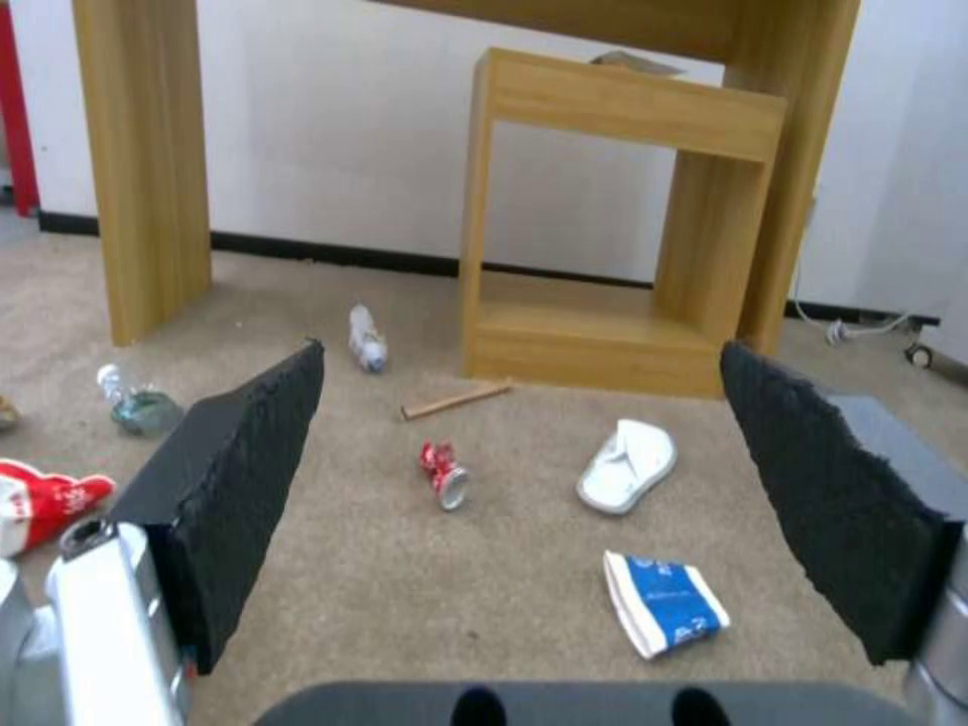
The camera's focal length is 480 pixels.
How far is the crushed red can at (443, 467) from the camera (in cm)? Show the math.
True size ≈ 9.4 cm
Edge pixels: (432, 443), (460, 503)
Apparent size = √((460 − 432)² + (503 − 443)²) = 66 px
Distance = focal length × true size ÷ apparent size = 480 × 9.4 ÷ 66 = 68.4 cm
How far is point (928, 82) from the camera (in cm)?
155.3
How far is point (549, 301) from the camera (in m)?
1.166
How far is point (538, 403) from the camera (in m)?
0.949
